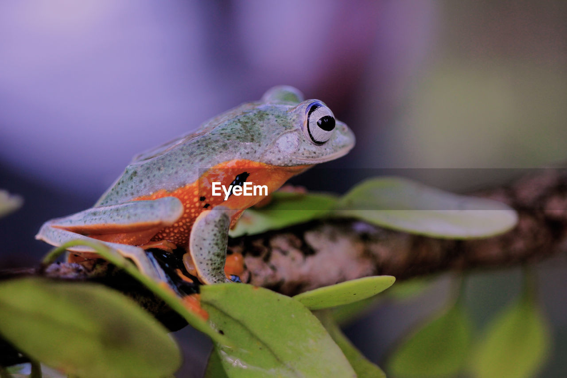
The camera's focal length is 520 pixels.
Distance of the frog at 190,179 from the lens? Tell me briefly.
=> The frog at 190,179 has a depth from the camera of 4.3 inches.
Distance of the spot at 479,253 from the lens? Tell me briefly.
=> The spot at 479,253 has a depth from the camera of 5.8 inches.
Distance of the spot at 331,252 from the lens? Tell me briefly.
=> The spot at 331,252 has a depth from the camera of 4.6 inches.
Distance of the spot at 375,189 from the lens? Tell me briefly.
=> The spot at 375,189 has a depth from the camera of 5.1 inches.
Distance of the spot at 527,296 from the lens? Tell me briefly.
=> The spot at 527,296 has a depth from the camera of 6.0 inches.
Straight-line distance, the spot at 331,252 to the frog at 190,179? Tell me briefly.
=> Between the spot at 331,252 and the frog at 190,179, the distance is 1.4 inches.
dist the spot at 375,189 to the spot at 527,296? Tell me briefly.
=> The real-world distance between the spot at 375,189 and the spot at 527,296 is approximately 2.4 inches.
